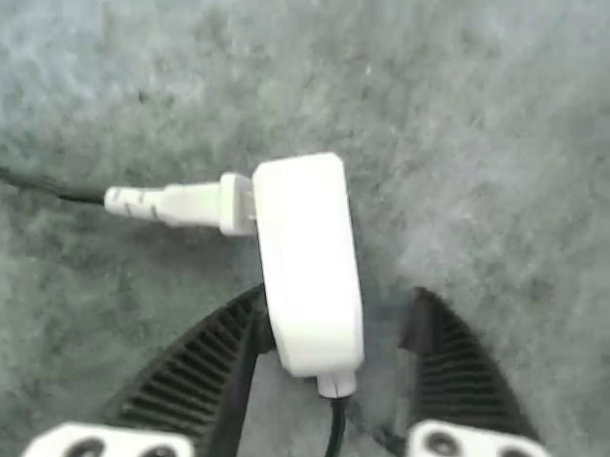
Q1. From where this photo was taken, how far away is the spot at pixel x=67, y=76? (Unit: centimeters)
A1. 12.7

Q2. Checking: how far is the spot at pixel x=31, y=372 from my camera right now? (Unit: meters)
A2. 0.133

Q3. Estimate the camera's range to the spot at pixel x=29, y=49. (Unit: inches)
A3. 5.0

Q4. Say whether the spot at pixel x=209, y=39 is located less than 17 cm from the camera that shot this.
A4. yes

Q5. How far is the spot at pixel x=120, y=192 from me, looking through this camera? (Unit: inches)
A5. 4.5

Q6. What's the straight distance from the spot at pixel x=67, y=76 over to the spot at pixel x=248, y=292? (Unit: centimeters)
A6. 8.1

